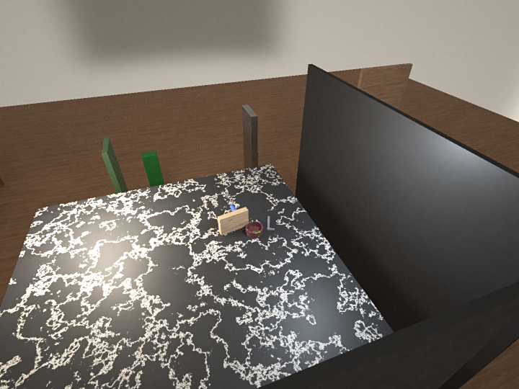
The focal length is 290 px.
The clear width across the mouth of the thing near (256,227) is 0.06 metres.
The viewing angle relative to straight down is 52°.
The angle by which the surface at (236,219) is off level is 90°.
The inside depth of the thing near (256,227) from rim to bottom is 0.02 metres.
